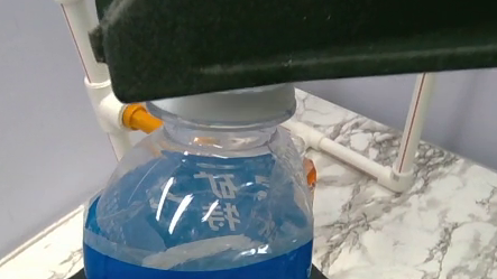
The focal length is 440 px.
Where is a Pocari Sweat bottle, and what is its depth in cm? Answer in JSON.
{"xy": [198, 226], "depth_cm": 8.7}
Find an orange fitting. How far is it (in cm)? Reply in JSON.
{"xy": [136, 117], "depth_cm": 45.0}
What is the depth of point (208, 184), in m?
0.091
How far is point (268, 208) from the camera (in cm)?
9.3
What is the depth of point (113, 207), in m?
0.095
